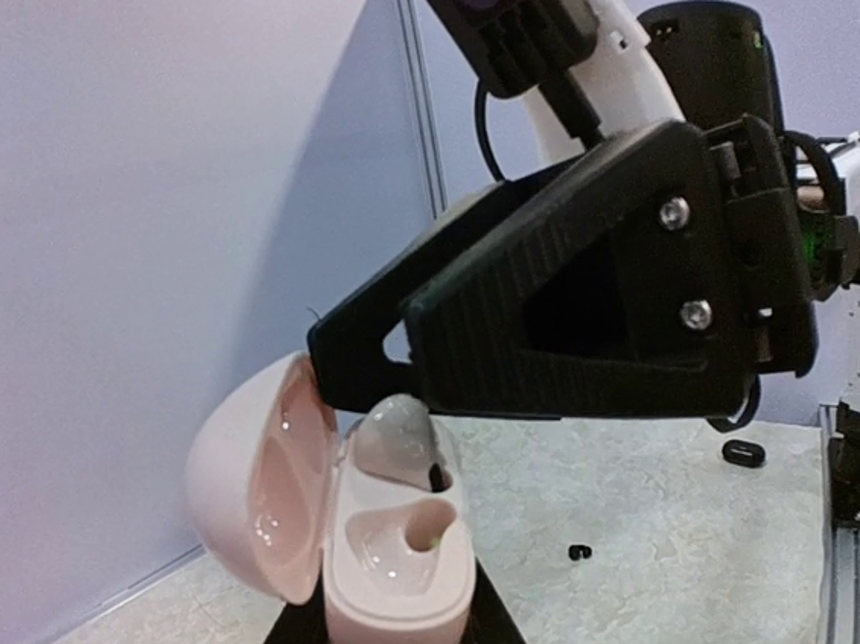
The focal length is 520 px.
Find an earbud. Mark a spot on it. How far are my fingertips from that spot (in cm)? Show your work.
Where the fingertips would meet: at (393, 575), depth ≈ 9.3 cm
Earbud: at (393, 443), depth ≈ 8.3 cm
Ahead = object depth - fingertip depth = 8.3 - 9.3 = -1.0 cm
Right of the fingertips ≈ 0.0 cm
Down from the fingertips ≈ -3.0 cm
Distance = √(ahead² + right² + down²) = √((-1.0)² + 0.0² + (-3.0)²) = 3.2 cm
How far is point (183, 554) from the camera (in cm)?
63.7
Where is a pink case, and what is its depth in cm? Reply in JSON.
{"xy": [285, 510], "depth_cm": 6.7}
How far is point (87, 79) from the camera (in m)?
0.518
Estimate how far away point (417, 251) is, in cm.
11.2
